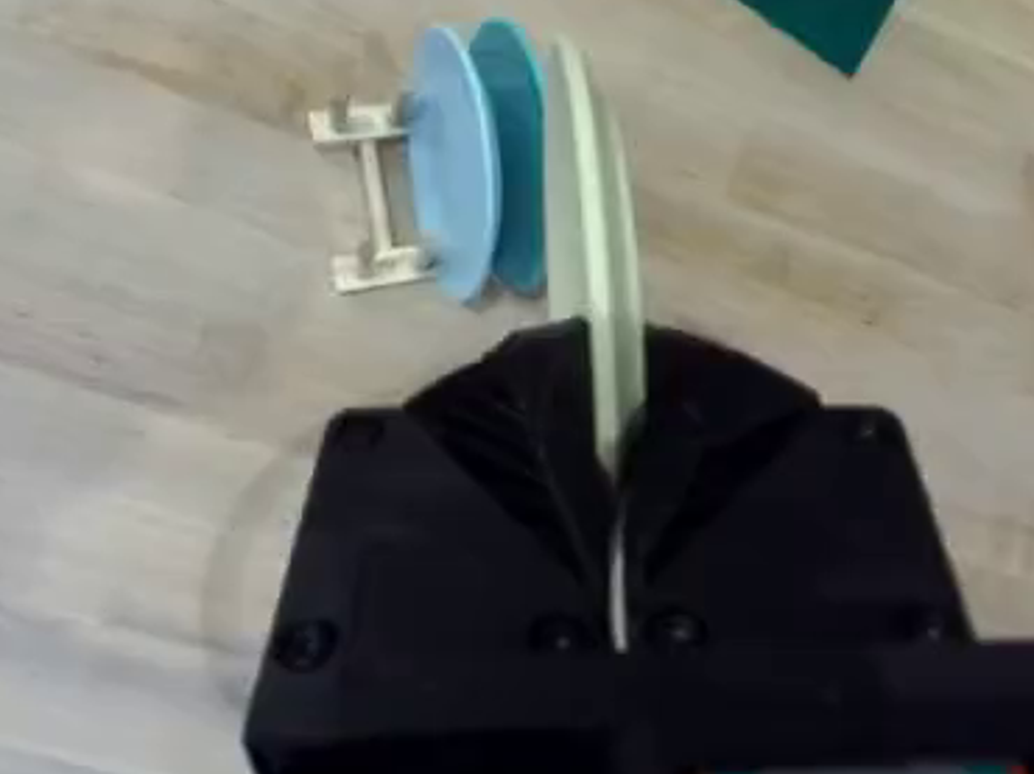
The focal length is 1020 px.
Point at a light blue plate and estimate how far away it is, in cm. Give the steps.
Position in the image: (454, 155)
Endpoints: (436, 28), (471, 297)
Size in pixels = √((471 - 436)² + (297 - 28)²) = 271 px
Real size ≈ 10.9 cm
Depth = focal length · real size / size in pixels = 1020 · 10.9 / 271 = 41.0 cm
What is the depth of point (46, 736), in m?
0.42
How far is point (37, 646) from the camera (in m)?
0.42
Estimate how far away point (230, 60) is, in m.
0.47
